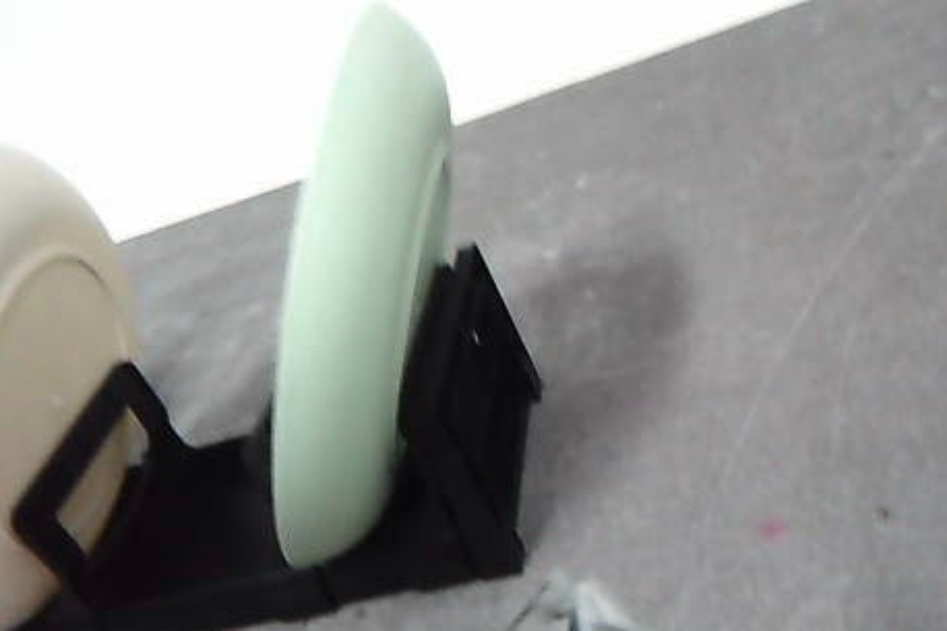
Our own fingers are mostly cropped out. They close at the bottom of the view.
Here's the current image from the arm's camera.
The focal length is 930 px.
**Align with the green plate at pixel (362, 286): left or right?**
left

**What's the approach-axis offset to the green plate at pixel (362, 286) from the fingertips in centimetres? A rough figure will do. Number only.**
14

